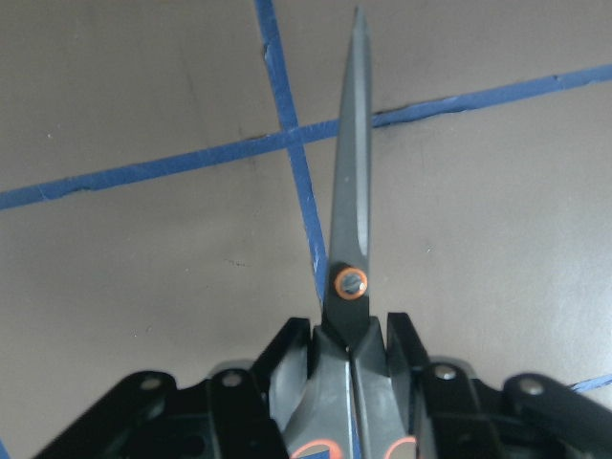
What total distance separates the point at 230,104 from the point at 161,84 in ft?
0.127

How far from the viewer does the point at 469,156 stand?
0.928ft

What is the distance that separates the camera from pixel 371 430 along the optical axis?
138mm

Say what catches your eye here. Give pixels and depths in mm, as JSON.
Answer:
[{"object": "scissors", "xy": [350, 229], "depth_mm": 141}]

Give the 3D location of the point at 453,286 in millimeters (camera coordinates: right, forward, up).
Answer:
(97, 309, -40)

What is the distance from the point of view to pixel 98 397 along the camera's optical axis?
0.976ft

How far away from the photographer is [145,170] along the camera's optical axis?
258 millimetres

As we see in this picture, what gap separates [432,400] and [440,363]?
0.017m

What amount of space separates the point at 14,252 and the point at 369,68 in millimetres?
236

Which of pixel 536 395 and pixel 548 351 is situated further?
pixel 548 351

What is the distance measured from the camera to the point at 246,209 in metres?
0.273

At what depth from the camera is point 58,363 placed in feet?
0.938

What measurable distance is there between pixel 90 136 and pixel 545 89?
27.2 cm

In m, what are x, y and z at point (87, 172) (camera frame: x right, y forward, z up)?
(-0.129, 0.254, 0.032)

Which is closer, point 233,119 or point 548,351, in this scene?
point 233,119

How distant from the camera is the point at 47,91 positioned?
0.239 metres

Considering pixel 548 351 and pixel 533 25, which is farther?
pixel 548 351

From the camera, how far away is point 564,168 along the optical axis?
0.967 feet
